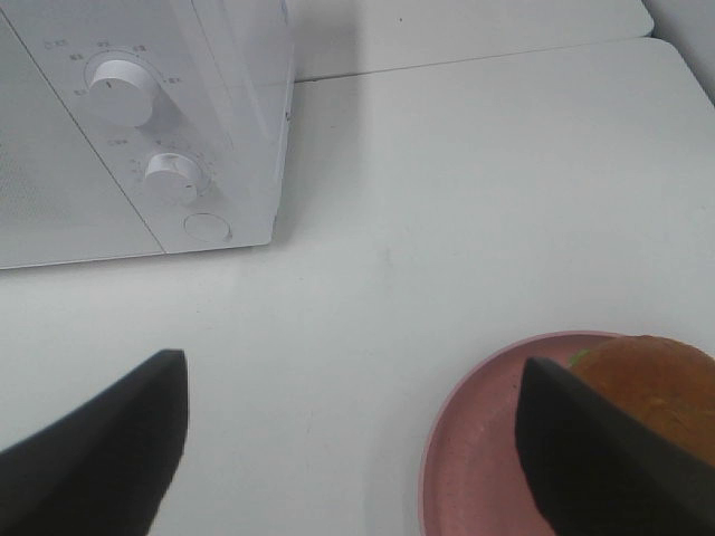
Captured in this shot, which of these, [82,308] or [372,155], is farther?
[372,155]

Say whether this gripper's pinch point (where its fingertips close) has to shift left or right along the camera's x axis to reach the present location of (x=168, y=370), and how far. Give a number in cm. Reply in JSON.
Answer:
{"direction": "left", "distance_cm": 3.5}

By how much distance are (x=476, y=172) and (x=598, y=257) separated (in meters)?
0.131

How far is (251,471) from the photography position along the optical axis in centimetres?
37.1

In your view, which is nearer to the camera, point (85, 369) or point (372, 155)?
point (85, 369)

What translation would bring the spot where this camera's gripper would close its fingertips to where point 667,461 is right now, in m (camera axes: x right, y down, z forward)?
(0.044, 0.000, -0.039)

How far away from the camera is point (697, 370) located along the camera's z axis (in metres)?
0.268

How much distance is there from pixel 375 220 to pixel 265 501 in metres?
0.238

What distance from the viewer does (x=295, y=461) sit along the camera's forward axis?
0.370 m

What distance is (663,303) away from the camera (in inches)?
15.84

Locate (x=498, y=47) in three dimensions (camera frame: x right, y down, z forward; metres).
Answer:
(0.153, -0.218, 0.613)

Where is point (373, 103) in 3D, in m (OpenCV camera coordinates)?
(0.016, -0.151, 0.586)

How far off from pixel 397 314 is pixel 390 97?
10.37 inches

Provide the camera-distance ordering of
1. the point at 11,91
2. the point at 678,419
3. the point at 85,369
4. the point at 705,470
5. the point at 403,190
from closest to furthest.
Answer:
the point at 705,470 < the point at 678,419 < the point at 11,91 < the point at 85,369 < the point at 403,190

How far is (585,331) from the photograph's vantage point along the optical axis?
14.71 inches

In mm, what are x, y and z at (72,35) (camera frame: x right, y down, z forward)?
(-160, -119, 315)

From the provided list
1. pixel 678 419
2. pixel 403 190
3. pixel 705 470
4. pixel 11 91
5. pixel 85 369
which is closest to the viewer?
pixel 705 470

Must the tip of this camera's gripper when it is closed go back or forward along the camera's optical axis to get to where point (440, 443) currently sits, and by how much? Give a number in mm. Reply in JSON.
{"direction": "forward", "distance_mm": 225}

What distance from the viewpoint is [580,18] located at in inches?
24.53

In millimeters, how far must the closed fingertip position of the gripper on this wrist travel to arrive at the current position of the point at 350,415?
276

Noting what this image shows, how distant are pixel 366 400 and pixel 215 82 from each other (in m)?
0.235

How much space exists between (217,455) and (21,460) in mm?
332

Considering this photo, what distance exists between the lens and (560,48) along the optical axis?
1.961ft

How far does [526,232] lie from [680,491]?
398 mm

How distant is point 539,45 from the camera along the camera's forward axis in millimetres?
606

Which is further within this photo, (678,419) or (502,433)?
(502,433)

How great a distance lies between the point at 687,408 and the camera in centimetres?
25.4
